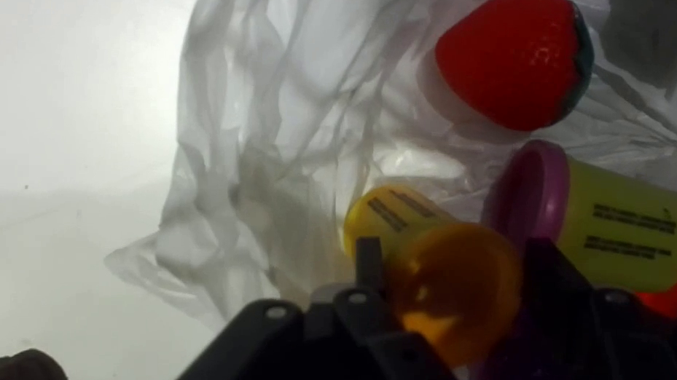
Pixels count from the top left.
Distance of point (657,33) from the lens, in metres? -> 0.191
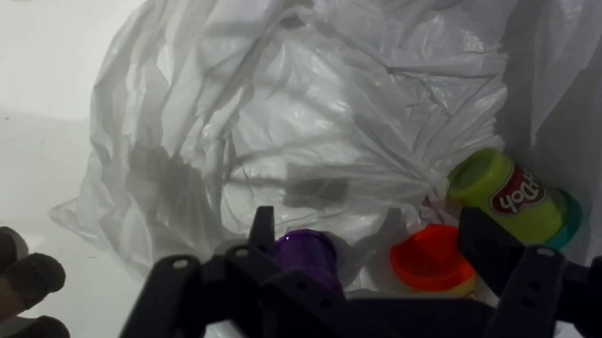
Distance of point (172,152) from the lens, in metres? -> 0.194
